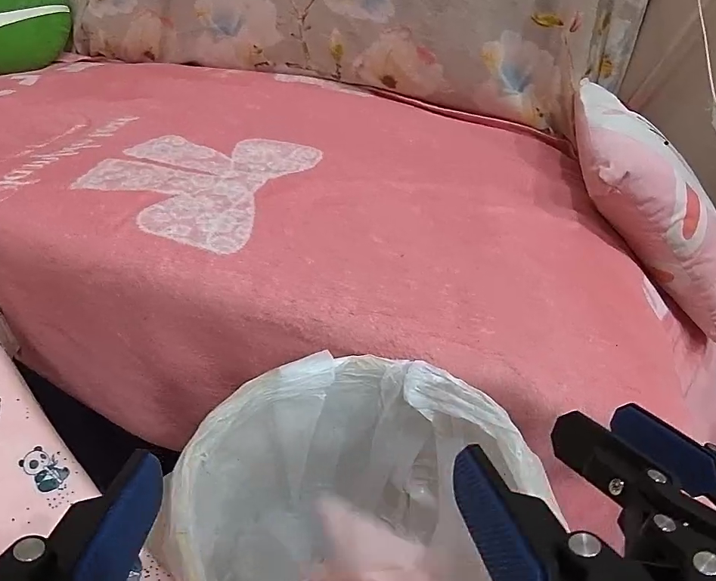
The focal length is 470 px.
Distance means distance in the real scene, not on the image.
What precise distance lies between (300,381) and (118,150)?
37.9 centimetres

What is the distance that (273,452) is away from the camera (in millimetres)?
345

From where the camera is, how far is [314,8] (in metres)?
0.785

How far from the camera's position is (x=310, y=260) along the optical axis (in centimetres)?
39.0

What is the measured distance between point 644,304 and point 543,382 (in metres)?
0.251

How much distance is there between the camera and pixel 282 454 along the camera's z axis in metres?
0.353

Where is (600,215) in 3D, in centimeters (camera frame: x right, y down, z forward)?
(37.0, -11.9, 63.6)

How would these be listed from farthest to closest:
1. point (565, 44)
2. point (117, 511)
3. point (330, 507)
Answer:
point (565, 44)
point (330, 507)
point (117, 511)

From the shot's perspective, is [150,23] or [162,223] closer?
[162,223]

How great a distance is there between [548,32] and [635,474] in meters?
0.859

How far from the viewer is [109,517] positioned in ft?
0.255

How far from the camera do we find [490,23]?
73.6 cm

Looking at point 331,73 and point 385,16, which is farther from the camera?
point 331,73

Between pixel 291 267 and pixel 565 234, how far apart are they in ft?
1.177

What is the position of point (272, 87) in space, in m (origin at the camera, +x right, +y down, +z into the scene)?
(-0.148, -0.376, 0.789)

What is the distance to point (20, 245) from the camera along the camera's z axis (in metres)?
0.353

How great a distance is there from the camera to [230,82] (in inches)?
30.91

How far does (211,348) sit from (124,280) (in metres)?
0.094

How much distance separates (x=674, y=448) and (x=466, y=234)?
0.358 meters

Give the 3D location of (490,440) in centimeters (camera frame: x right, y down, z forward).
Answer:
(9.6, 10.5, 31.0)

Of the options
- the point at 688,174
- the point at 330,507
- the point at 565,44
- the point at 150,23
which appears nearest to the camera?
the point at 330,507

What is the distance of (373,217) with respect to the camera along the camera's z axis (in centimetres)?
46.8

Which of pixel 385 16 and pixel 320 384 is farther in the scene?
pixel 385 16
